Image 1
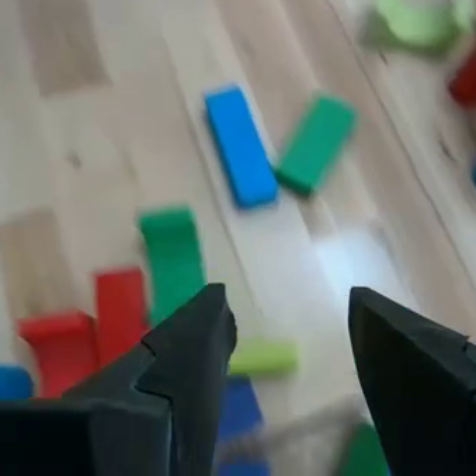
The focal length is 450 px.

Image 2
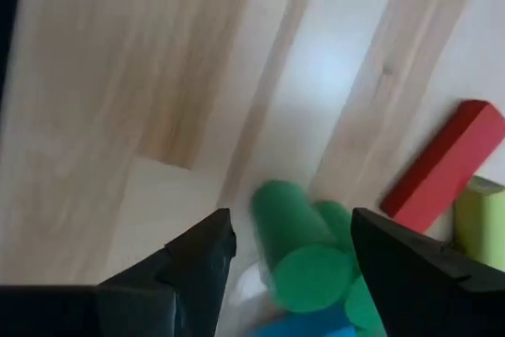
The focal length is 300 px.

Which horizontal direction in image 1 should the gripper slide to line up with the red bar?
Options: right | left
left
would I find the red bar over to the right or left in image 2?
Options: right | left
right
